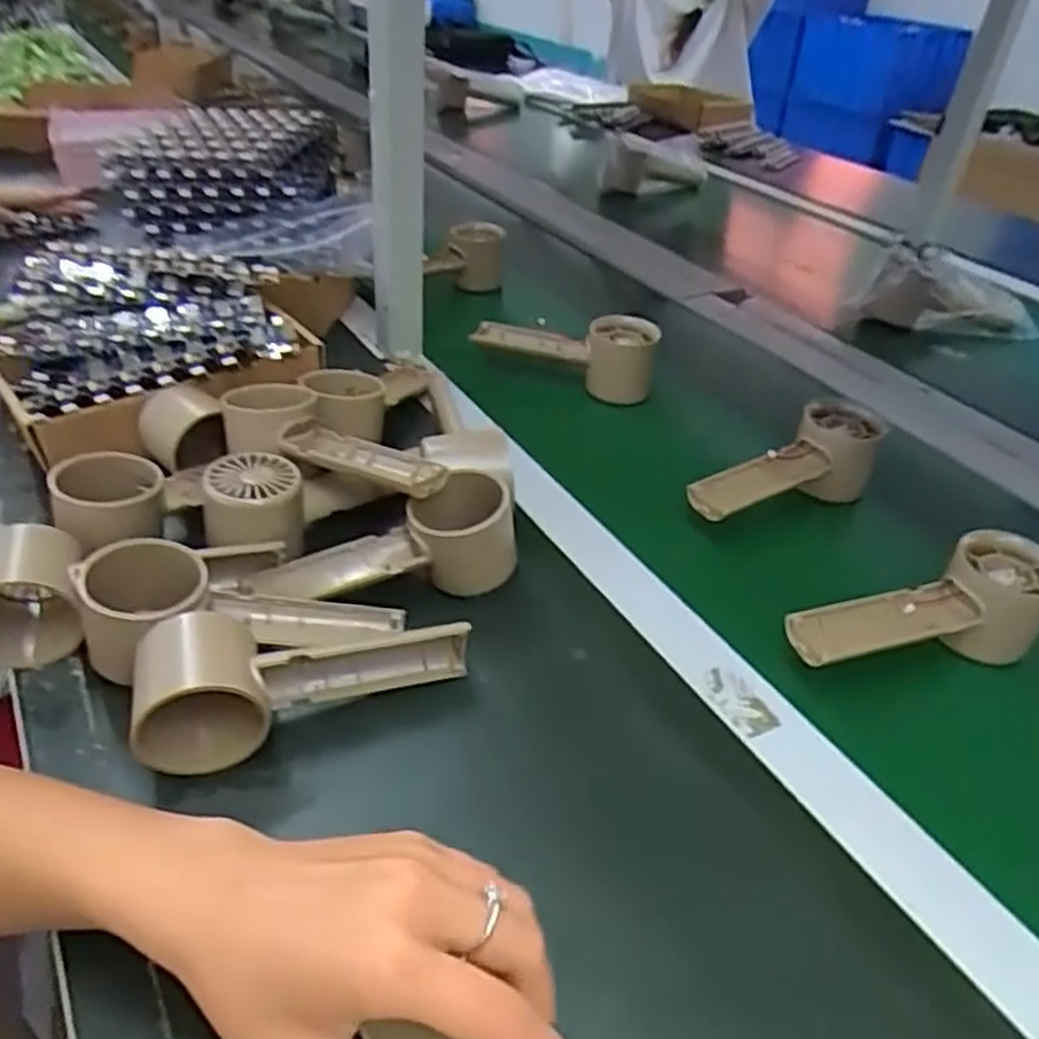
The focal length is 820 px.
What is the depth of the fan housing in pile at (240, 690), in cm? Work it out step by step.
Edges: (135, 660), (465, 675)
Physical size ≈ 16.4 cm
Size in pixels = √((465 − 135)² + (675 − 660)²) = 330 px
Distance from the camera = focal length × physical size / size in pixels = 820 × 16.4 / 330 = 40.8 cm
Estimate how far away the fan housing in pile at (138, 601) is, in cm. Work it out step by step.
Edges: (128, 539), (128, 686)
Physical size ≈ 7.6 cm
Size in pixels = 686 − 539 = 147 px
Distance from the camera = focal length × physical size / size in pixels = 820 × 7.6 / 147 = 42.4 cm
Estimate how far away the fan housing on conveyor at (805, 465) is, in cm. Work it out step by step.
Edges: (712, 522), (872, 411)
Physical size ≈ 13.4 cm
Size in pixels = √((872 − 712)² + (522 − 411)²) = 195 px
Distance from the camera = focal length × physical size / size in pixels = 820 × 13.4 / 195 = 56.3 cm
